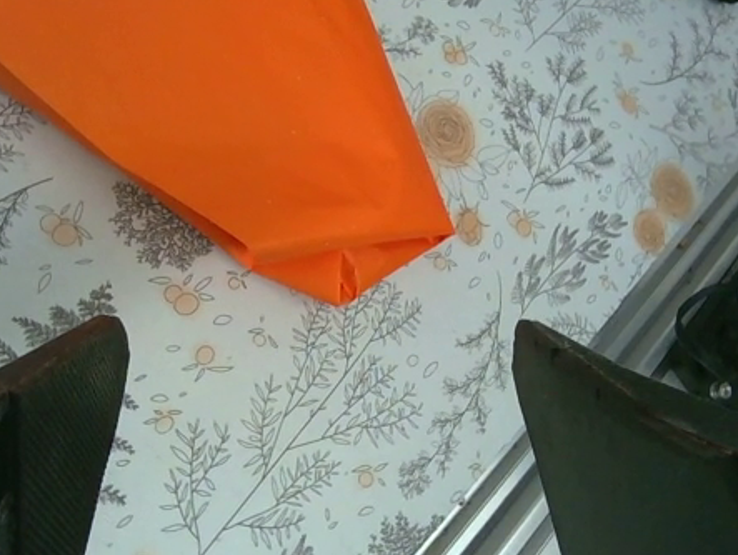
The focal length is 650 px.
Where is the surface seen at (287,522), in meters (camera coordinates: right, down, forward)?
(-0.037, 0.108, 0.291)

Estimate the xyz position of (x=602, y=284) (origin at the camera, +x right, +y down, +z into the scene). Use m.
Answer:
(0.140, 0.004, 0.408)

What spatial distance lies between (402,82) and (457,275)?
0.368 ft

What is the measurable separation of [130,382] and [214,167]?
0.097 meters

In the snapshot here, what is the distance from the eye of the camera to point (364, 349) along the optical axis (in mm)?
324

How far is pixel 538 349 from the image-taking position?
134 millimetres

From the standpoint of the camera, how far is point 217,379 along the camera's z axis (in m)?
0.287

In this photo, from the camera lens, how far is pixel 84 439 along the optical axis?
120mm

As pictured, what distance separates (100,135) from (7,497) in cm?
18.9

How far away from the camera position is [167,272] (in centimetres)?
28.4

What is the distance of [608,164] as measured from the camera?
431 mm

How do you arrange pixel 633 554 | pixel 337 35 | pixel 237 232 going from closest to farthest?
pixel 633 554 < pixel 237 232 < pixel 337 35

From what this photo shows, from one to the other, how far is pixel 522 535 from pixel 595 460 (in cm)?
26.6

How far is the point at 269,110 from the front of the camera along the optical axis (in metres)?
0.284

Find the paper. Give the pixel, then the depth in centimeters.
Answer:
[169,32], 26.9 centimeters

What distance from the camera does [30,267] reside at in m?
0.258

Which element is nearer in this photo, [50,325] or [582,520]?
[582,520]

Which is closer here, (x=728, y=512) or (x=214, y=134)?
(x=728, y=512)
